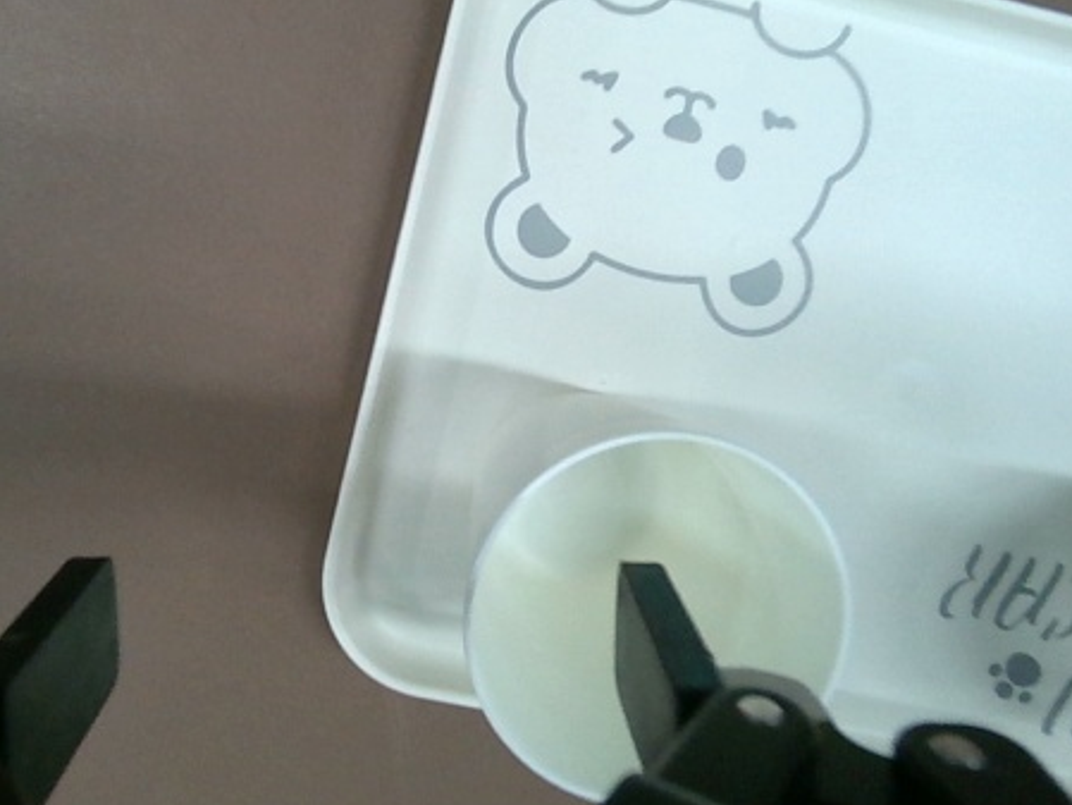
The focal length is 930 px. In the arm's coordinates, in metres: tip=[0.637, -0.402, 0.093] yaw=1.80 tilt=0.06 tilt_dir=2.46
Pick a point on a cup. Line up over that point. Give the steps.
Cup: at (688, 502)
Spot straight below the gripper: (371, 476)
Gap right in the image ≈ 0.087 m
Gap up in the image ≈ -0.009 m
Image right, in the arm's axes = (cos(yaw), sin(yaw)) = (cos(1.80), sin(1.80)) = (-0.227, 0.974)
Image up, in the arm's axes = (-sin(yaw), cos(yaw)) = (-0.974, -0.227)
Move = gap right · image right + gap up · image up = 0.087 · (-0.227, 0.974) + (-0.009) · (-0.974, -0.227) = (-0.011, 0.087) m
Target = tip + move = (0.637, -0.402) + (-0.011, 0.087) = (0.626, -0.315) m
Length of the move = √((-0.011)² + 0.087²) = 0.088 m
Lined up before moving (within 0.02 m)? 0.088 ≥ 0.02, so no
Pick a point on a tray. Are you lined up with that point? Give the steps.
Tray: at (827, 209)
Spot straight below the gripper: (371, 476)
Gap right in the image ≈ 0.129 m
Gap up in the image ≈ 0.070 m
Image right, in the arm's axes = (cos(yaw), sin(yaw)) = (cos(1.80), sin(1.80)) = (-0.227, 0.974)
Image up, in the arm's axes = (-sin(yaw), cos(yaw)) = (-0.974, -0.227)
Move = gap right · image right + gap up · image up = 0.129 · (-0.227, 0.974) + 0.070 · (-0.974, -0.227) = (-0.097, 0.110) m
Target = tip + move = (0.637, -0.402) + (-0.097, 0.110) = (0.540, -0.292) m
Length of the move = √((-0.097)² + 0.110²) = 0.147 m
Lined up (within 0.02 m)? 0.147 ≥ 0.02, so no
